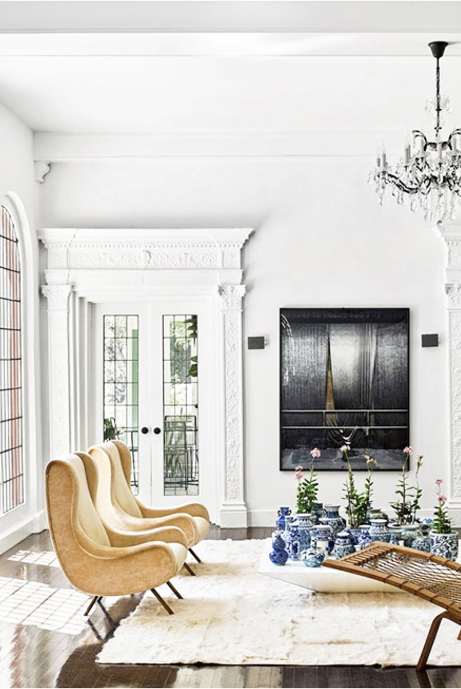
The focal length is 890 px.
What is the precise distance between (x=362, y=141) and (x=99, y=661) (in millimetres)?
5555

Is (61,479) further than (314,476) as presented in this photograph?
No

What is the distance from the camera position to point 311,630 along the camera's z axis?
4969mm

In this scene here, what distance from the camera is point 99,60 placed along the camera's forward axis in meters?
6.38

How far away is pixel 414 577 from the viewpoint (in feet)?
15.8

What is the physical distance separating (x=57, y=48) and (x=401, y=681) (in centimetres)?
364

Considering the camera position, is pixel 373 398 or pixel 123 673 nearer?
pixel 123 673

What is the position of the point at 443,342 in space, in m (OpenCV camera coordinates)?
(2.02, -0.02, 8.43)

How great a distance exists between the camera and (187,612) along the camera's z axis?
210 inches

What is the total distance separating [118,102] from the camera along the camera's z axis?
748 centimetres

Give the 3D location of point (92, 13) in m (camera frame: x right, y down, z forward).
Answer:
(-0.70, -1.68, 4.51)

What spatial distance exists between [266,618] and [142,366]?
12.7ft

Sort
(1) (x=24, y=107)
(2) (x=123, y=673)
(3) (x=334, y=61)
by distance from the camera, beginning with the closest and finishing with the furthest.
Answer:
(2) (x=123, y=673)
(3) (x=334, y=61)
(1) (x=24, y=107)

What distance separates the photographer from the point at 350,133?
837 centimetres

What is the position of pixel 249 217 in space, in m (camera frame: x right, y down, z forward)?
(0.18, -1.21, 8.49)

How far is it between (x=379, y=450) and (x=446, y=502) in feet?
2.58

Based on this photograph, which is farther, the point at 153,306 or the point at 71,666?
the point at 153,306

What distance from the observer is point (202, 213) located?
8.49m

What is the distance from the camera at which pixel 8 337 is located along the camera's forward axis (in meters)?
7.83

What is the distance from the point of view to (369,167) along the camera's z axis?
8.48 meters

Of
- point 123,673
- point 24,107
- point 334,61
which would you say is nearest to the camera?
point 123,673

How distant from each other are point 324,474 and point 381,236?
2.32 m

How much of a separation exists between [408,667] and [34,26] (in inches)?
147
